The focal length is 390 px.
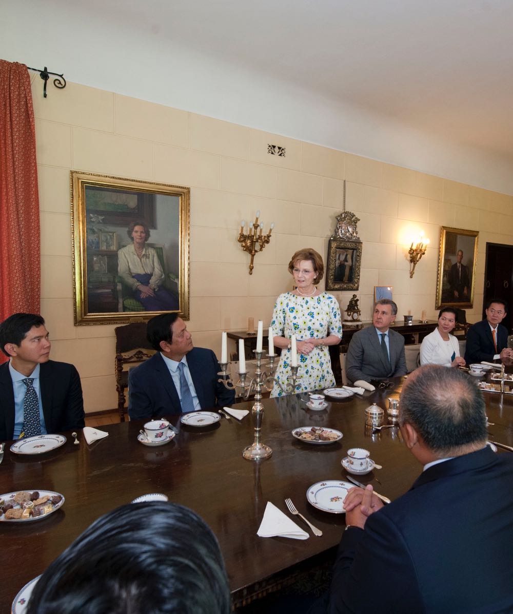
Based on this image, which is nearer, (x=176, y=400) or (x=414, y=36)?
(x=176, y=400)

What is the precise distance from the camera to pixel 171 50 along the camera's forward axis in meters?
4.71

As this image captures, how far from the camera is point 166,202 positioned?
489 centimetres

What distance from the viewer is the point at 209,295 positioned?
5.34m

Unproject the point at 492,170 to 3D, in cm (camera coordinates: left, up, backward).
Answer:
(-523, 302, -873)

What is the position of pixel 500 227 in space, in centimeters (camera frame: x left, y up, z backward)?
(-555, 181, -897)

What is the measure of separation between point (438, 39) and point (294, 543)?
5.46 meters

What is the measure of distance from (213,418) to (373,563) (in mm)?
1389

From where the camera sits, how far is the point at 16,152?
3877mm

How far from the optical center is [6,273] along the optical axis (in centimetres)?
387

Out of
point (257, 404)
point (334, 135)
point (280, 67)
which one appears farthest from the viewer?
point (334, 135)

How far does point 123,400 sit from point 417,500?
4.07 m

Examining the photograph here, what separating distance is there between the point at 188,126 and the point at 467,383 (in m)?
4.82

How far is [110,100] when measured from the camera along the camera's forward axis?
4480 millimetres

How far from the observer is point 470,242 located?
8367 millimetres

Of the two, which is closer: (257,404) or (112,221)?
(257,404)

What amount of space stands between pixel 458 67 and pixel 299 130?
2.19 meters

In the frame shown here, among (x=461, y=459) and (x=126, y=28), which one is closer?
(x=461, y=459)

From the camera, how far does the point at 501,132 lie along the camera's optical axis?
7.33 m

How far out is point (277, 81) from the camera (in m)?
5.50

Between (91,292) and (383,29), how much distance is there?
174 inches

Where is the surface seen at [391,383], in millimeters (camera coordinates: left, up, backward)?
(-1073, -605, -3131)

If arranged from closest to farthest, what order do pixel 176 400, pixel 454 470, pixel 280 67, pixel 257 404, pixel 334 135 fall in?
pixel 454 470 < pixel 257 404 < pixel 176 400 < pixel 280 67 < pixel 334 135
